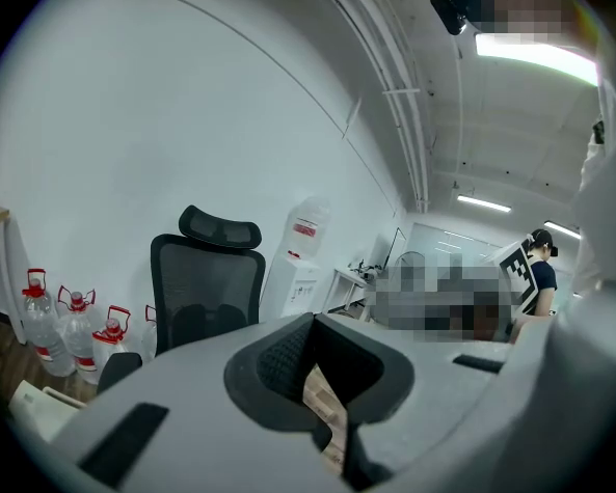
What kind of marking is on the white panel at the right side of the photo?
It has a black-and-white square pattern, like a printed visual marker.
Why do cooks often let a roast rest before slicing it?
Resting helps the meat keep more of its juices when it is cut.
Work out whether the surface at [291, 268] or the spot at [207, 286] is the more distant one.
The surface at [291, 268]
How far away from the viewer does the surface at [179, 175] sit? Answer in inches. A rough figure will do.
Roughly 24 inches
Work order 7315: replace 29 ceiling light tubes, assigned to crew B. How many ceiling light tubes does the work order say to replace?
29 light tubes
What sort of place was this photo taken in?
It looks like an indoor office or lab room with white walls and ceiling lights.
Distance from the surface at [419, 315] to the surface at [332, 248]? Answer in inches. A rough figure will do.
Roughly 67 inches
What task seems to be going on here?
It isn't clear; the gripper isn't visibly holding anything.
